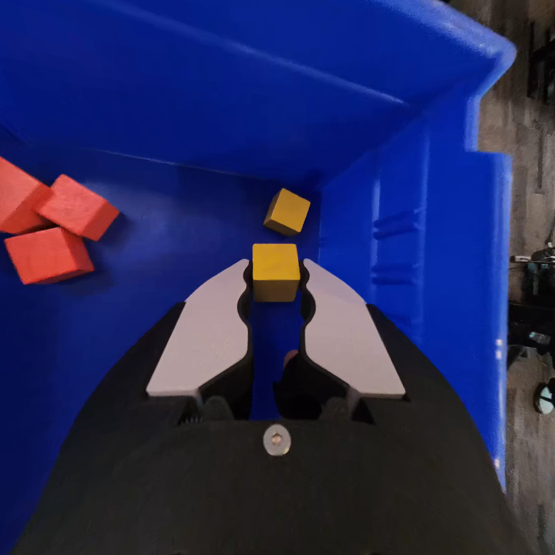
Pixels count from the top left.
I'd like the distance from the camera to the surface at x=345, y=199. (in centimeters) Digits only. 14.1
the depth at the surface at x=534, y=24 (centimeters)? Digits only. 178.1
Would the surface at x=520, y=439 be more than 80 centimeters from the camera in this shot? yes
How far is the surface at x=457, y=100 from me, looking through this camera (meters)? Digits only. 0.086
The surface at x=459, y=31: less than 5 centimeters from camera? no
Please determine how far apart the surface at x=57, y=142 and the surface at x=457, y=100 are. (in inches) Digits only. 7.2
